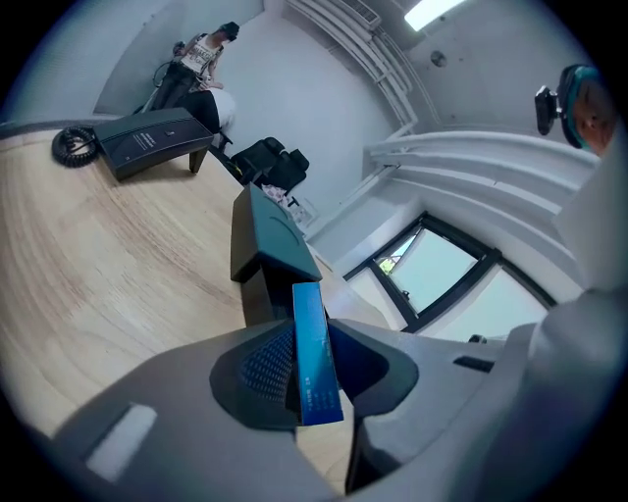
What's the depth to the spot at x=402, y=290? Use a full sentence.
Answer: As far as I can tell, the spot at x=402, y=290 is 5 feet from the camera.
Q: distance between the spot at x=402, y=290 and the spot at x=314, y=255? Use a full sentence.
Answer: In the real scene, the spot at x=402, y=290 and the spot at x=314, y=255 are separated by 5 feet, point to point.
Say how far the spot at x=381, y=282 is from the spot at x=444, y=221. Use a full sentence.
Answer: The actual distance between the spot at x=381, y=282 and the spot at x=444, y=221 is close to 3 feet.
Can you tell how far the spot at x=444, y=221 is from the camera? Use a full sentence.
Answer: The distance from the camera to the spot at x=444, y=221 is 4 feet.
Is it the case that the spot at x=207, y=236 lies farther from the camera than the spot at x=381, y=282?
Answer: no
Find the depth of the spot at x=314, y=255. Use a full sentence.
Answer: Seen from the camera, the spot at x=314, y=255 lies at a depth of 2 feet.
